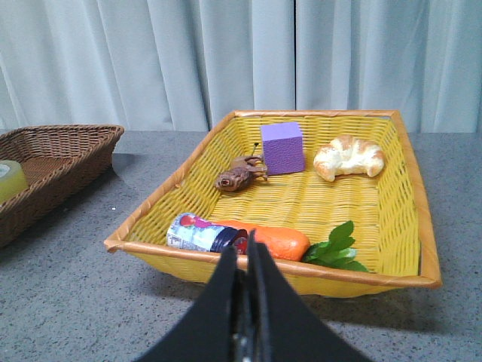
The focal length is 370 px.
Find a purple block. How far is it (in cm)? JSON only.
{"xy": [282, 139], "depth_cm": 54.1}
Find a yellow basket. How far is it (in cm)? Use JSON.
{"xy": [385, 205], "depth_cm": 44.6}
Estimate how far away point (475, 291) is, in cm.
34.7
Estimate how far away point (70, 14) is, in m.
0.791
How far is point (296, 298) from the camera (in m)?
0.082
